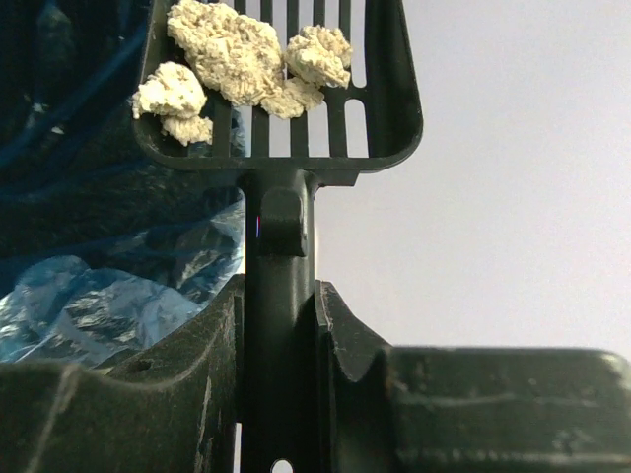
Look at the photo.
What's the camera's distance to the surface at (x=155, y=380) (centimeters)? 6.4 cm
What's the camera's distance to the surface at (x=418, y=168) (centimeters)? 52.3 cm
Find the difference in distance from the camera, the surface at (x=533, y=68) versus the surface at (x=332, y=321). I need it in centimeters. 37.6 cm
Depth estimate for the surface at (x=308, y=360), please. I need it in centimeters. 11.8 cm
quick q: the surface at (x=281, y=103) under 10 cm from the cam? Nope
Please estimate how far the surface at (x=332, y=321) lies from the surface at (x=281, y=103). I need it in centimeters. 10.5 cm
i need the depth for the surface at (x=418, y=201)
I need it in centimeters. 52.8 cm
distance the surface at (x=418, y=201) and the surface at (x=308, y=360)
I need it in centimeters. 43.7 cm
